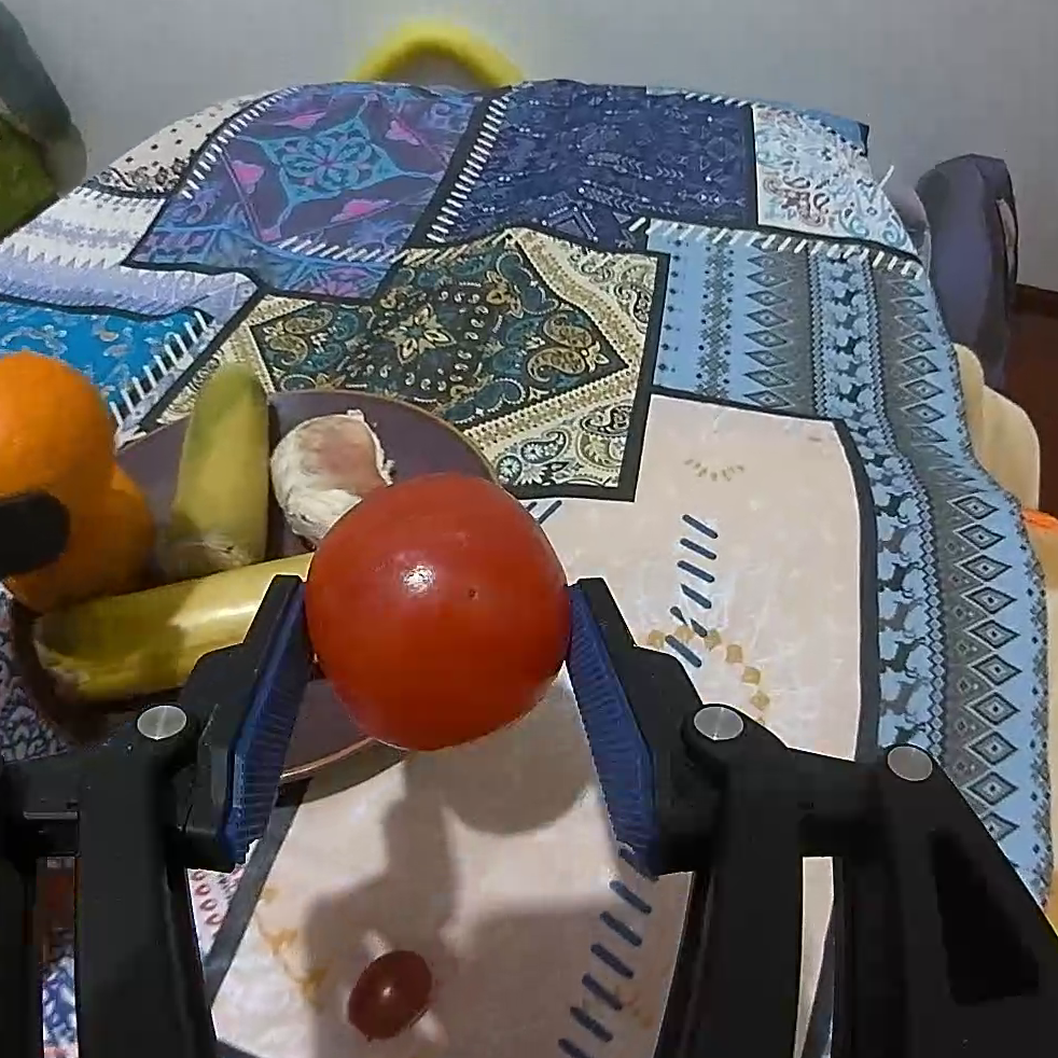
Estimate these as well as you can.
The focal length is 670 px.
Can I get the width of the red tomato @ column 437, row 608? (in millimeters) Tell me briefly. roughly 46 millimetres
